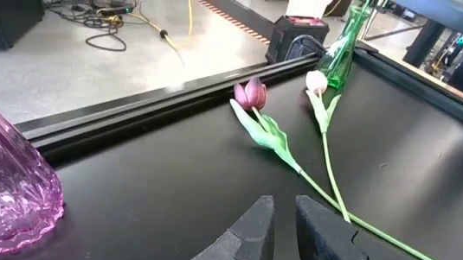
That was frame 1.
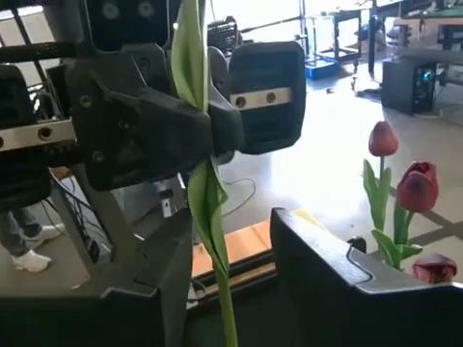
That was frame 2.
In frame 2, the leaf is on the right.
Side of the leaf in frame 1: right.
